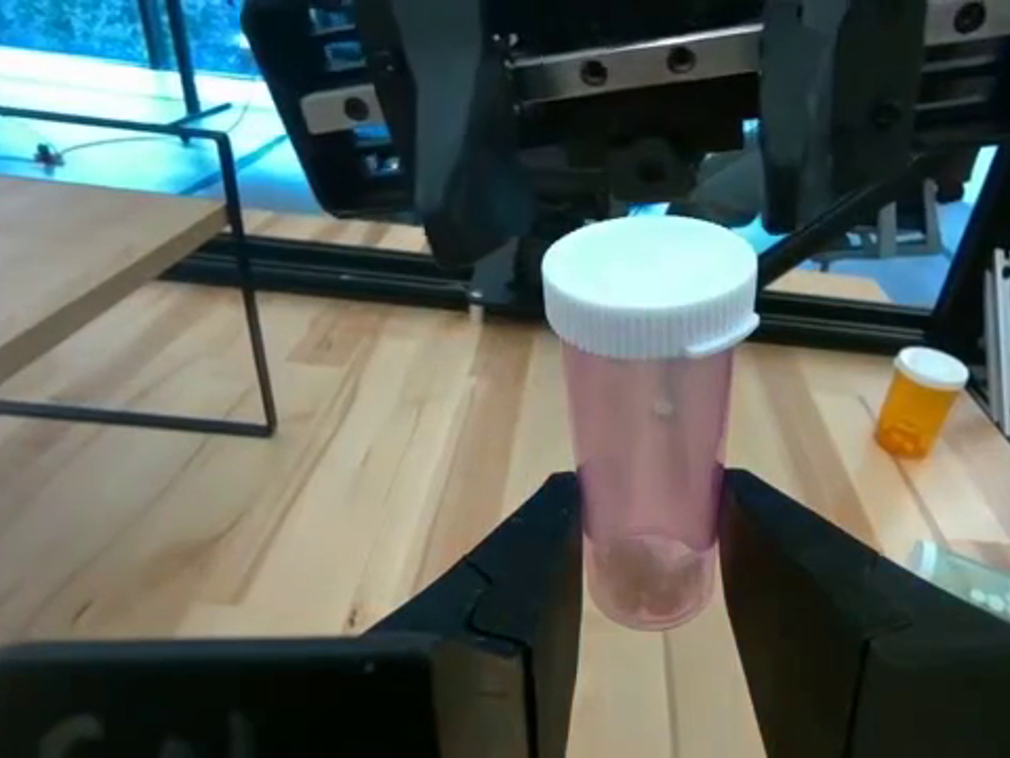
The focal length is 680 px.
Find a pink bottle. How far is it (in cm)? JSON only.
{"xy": [649, 274], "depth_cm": 8.2}
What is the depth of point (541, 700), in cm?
6.7
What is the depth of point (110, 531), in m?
0.343
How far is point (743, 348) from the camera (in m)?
0.591
